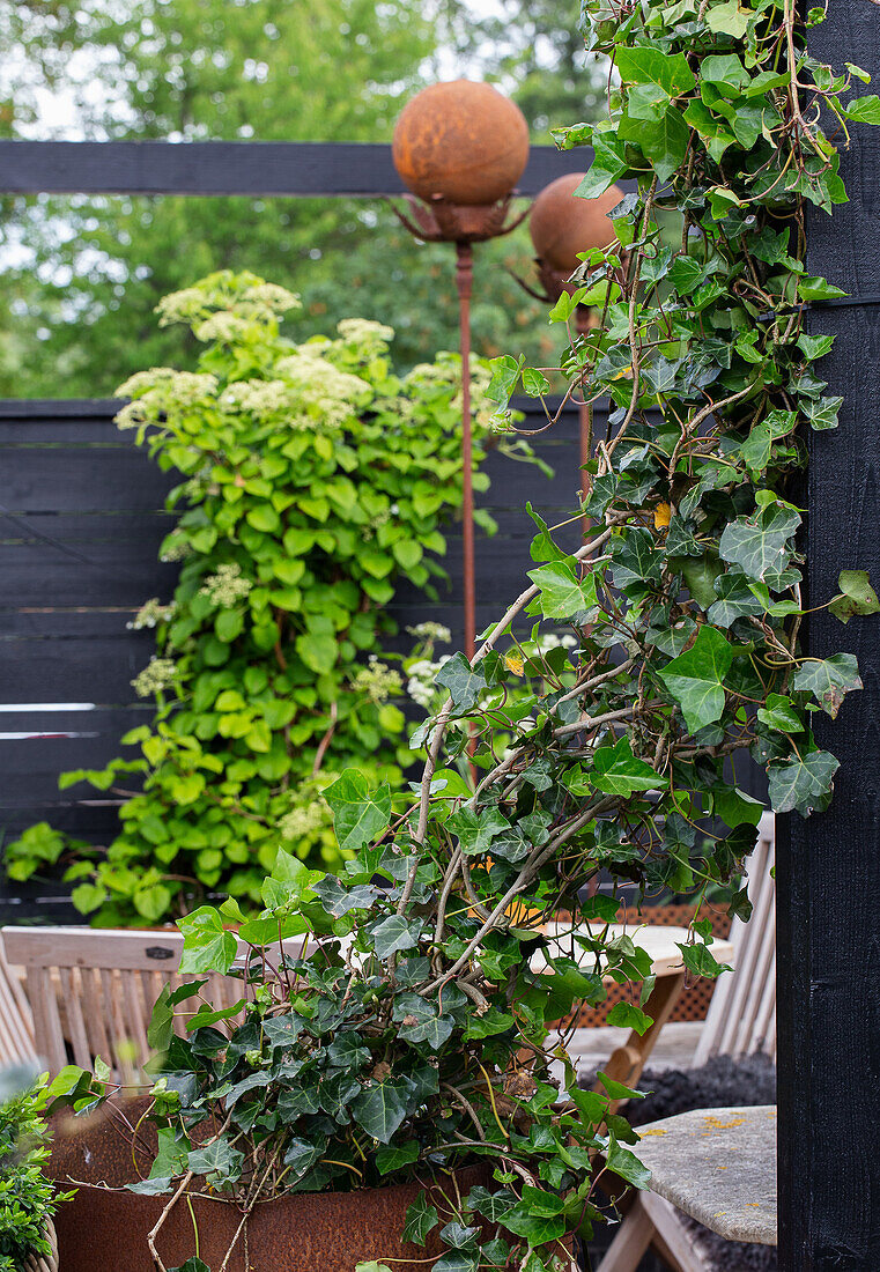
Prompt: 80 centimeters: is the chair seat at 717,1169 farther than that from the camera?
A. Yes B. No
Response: A.

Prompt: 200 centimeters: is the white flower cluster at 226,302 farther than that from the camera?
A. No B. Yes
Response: B.

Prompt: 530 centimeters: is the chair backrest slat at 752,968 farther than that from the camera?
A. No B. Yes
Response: A.

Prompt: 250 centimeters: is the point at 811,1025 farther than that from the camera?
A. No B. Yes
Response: A.

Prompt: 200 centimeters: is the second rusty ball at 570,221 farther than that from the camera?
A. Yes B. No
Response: A.

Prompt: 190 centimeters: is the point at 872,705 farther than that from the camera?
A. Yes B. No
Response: B.

